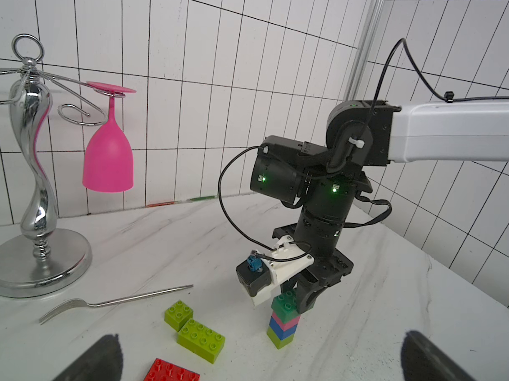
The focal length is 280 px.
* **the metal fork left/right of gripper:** left
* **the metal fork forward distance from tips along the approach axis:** 24 centimeters
